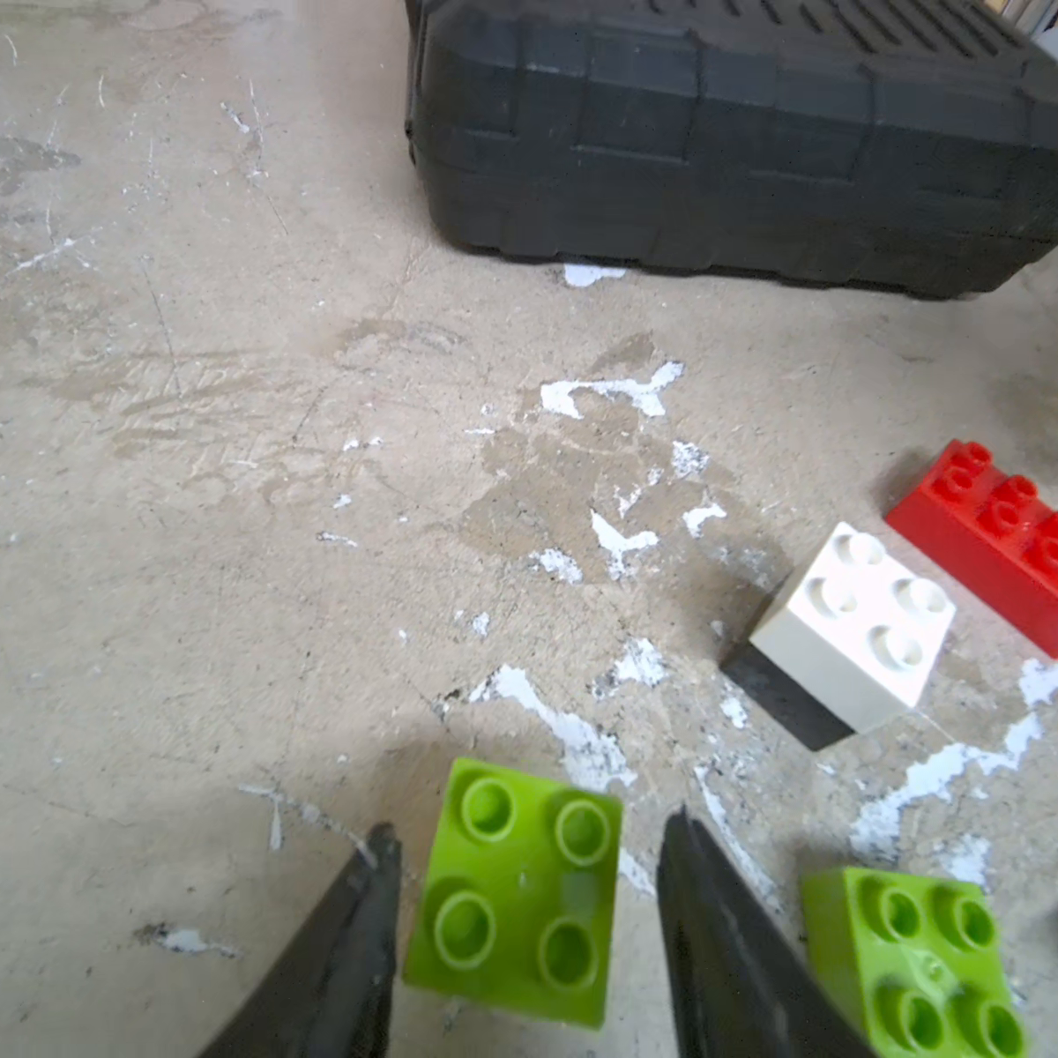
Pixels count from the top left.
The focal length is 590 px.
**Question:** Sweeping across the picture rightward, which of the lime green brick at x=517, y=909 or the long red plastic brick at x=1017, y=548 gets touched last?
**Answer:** the long red plastic brick

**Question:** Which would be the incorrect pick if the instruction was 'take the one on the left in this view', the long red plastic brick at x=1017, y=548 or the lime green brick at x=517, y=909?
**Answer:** the long red plastic brick

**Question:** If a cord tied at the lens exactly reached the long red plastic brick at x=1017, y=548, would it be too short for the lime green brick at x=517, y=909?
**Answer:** no

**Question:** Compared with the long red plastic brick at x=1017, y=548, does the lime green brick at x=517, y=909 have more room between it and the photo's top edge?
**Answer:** yes

